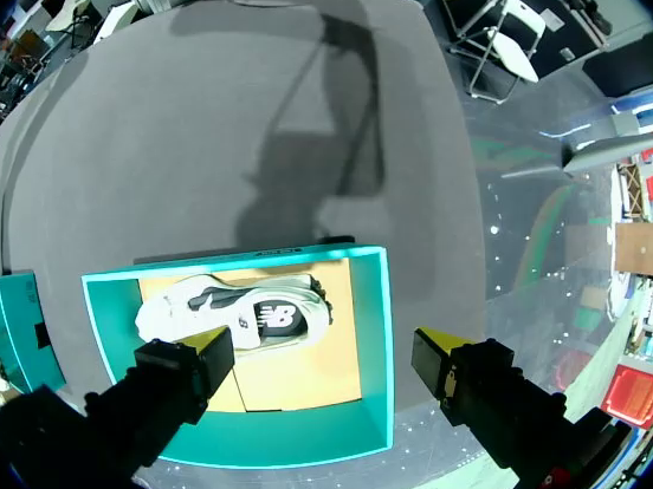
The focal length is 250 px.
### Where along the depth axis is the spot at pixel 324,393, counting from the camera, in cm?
38.4 cm from the camera.

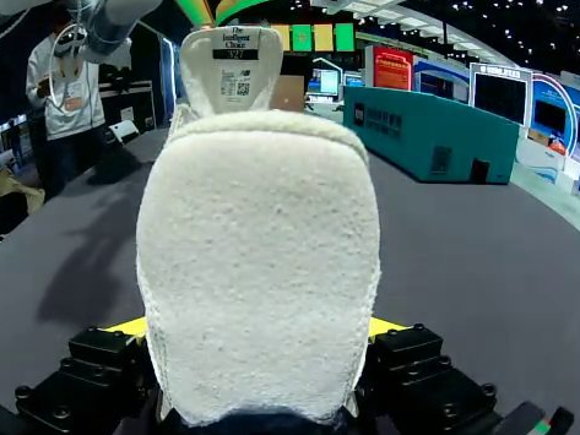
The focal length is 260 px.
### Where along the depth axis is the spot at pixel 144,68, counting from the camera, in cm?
386.0 cm from the camera.

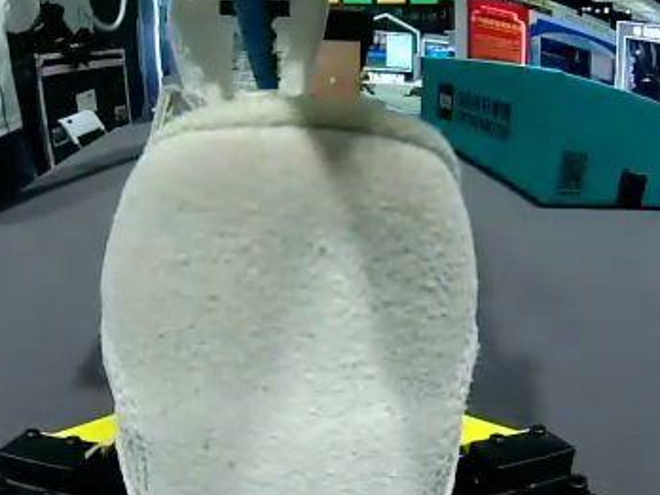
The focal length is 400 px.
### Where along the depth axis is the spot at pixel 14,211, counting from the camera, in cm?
35.4 cm from the camera.

